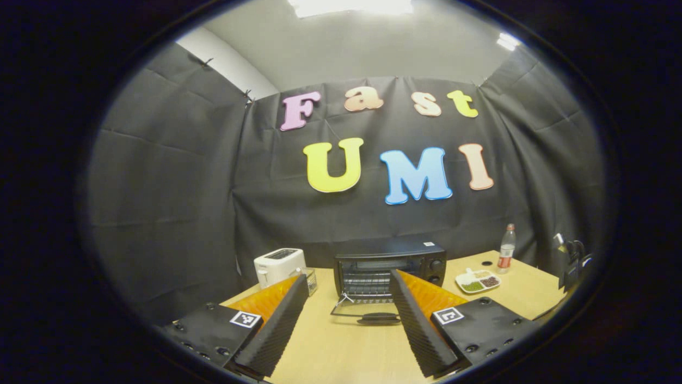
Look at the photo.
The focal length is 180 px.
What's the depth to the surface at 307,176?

approximately 975 millimetres

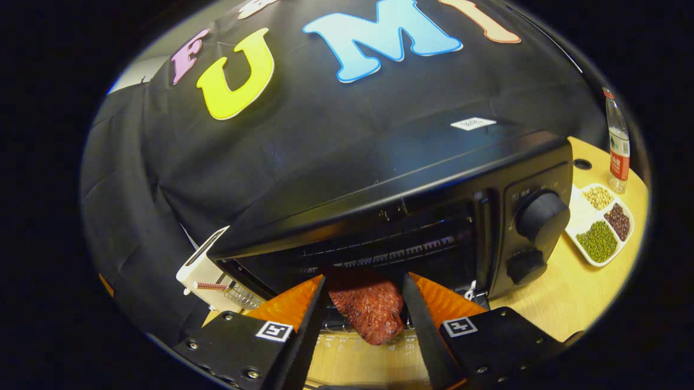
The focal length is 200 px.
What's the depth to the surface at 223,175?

approximately 494 millimetres

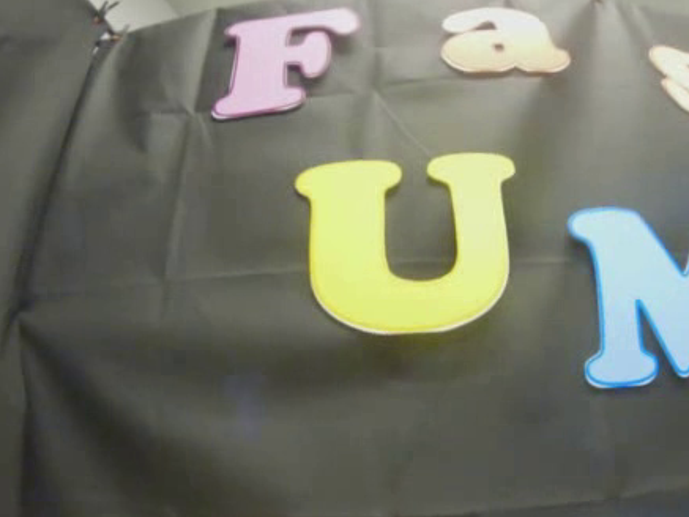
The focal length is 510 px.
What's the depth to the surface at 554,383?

approximately 663 millimetres

